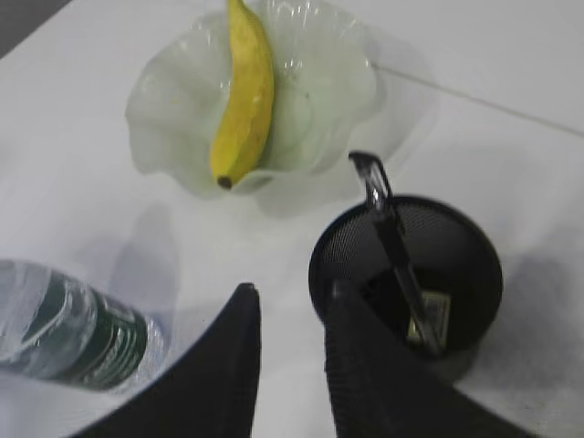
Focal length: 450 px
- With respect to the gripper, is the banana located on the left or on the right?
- Left
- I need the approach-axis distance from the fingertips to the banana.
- About 25.1 centimeters
